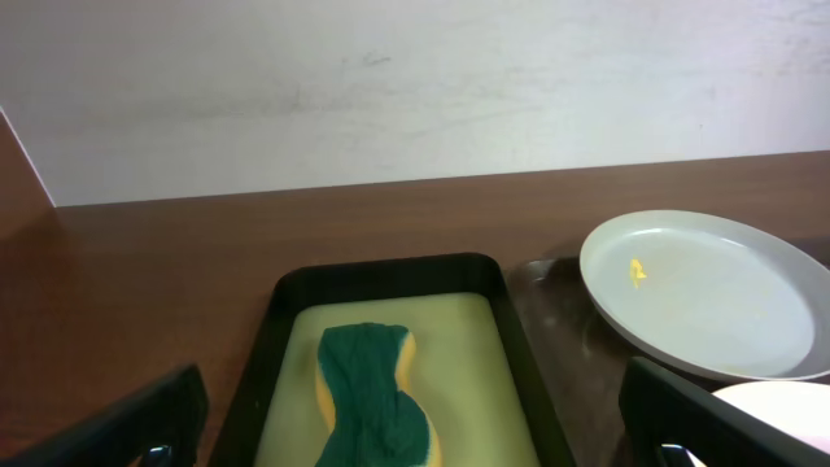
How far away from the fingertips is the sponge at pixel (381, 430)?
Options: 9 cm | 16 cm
16 cm

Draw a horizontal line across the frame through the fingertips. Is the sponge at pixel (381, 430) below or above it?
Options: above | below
below

